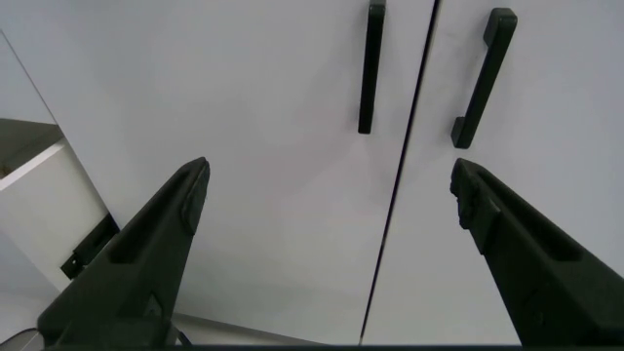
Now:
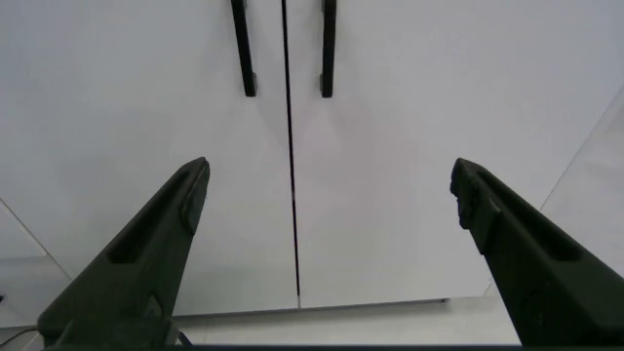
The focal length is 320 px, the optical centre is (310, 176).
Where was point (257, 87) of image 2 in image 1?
[374, 124]
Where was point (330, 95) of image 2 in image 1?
[465, 146]
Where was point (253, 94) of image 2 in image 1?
[368, 131]
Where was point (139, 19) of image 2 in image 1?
[256, 32]
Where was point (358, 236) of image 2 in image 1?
[448, 296]
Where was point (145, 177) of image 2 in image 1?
[228, 196]
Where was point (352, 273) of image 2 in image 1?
[429, 331]
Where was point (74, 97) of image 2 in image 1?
[173, 108]
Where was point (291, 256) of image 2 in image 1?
[363, 300]
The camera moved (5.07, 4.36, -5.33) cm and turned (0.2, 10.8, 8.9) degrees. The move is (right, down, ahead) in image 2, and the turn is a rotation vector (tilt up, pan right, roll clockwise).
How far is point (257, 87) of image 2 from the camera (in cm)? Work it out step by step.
Match in image 1: (374, 124)
Lens distortion: small
Without the rotation = (374, 124) rotated by (-0.2, -10.8, -8.9) degrees = (305, 122)
Disparity in x = 305 - 257 = 48 px
Pixels from centre = 305 - 310 = -5 px
Depth = (focal length · move right - pixels from centre · move ahead) / disparity = (320 · 5.07 - (-5) · (-5.33)) / 48 = (1622.4 - 26.65) / 48 = 1595.75 / 48 = 33.2 cm
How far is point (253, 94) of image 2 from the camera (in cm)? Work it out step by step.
Match in image 1: (368, 131)
Lens distortion: small
Without the rotation = (368, 131) rotated by (-0.2, -10.8, -8.9) degrees = (300, 129)
Disparity in x = 300 - 253 = 47 px
Pixels from centre = 300 - 310 = -10 px
Depth = (focal length · move right - pixels from centre · move ahead) / disparity = (320 · 5.07 - (-10) · (-5.33)) / 47 = (1622.4 - 53.3) / 47 = 1569.1 / 47 = 33.4 cm
